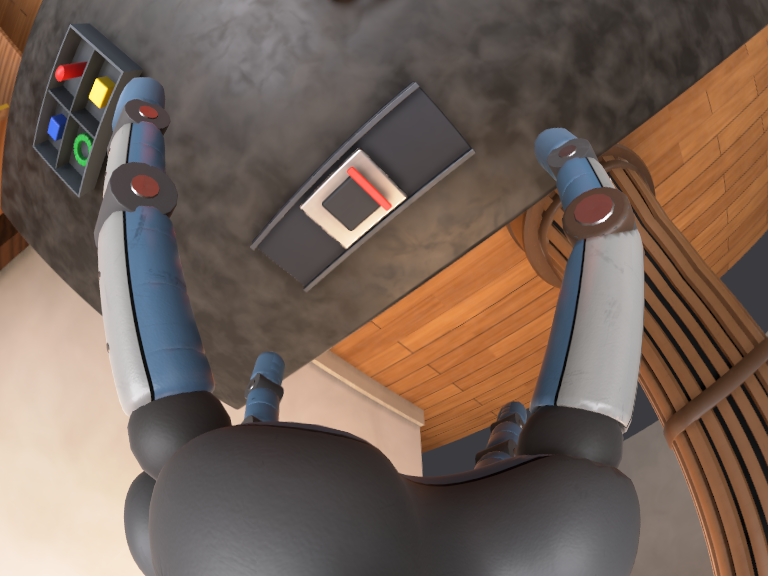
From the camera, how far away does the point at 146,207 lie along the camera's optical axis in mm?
61

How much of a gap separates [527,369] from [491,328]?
50.2 cm

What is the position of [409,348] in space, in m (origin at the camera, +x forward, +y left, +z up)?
(1.694, -0.138, -0.328)

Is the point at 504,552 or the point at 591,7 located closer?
the point at 504,552

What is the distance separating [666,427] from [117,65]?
1129 mm

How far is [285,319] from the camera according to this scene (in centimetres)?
44.4

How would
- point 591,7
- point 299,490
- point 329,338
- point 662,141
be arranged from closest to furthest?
point 299,490, point 591,7, point 329,338, point 662,141

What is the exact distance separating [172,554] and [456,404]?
2.220m

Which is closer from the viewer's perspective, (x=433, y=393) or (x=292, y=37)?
(x=292, y=37)

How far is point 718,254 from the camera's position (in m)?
1.245

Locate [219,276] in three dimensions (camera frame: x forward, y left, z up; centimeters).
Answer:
(40.0, 22.9, 1.6)

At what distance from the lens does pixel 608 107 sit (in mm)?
252

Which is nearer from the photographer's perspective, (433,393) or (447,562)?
(447,562)

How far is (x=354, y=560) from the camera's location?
0.072ft

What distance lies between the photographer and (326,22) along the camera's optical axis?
22.2cm

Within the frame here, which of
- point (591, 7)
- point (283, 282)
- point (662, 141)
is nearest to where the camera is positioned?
point (591, 7)

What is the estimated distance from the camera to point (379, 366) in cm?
179.0

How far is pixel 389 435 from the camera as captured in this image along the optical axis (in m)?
1.724

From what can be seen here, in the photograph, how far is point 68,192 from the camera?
305mm

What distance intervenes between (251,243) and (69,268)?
43.6 centimetres

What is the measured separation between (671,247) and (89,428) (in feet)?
5.923

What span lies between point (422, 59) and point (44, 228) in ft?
2.245

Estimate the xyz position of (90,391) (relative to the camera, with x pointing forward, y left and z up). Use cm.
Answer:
(67.5, 95.3, -33.6)
